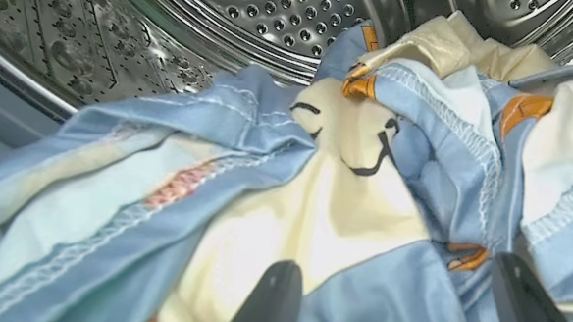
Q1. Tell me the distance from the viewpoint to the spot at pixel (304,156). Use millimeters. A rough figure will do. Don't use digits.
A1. one hundred forty-one millimetres

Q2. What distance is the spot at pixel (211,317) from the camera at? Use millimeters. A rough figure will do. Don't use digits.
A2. one hundred twenty millimetres

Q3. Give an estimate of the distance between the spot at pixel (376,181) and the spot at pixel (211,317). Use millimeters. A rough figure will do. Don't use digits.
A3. fifty-six millimetres

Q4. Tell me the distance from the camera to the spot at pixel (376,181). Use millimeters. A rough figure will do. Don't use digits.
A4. one hundred thirty-nine millimetres

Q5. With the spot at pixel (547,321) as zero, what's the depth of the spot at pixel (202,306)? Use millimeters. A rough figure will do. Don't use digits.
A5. fifty-one millimetres

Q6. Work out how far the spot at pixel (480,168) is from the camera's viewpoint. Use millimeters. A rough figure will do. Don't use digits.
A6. one hundred thirty millimetres

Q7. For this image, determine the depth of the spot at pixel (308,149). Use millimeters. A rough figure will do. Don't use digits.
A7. one hundred forty-three millimetres

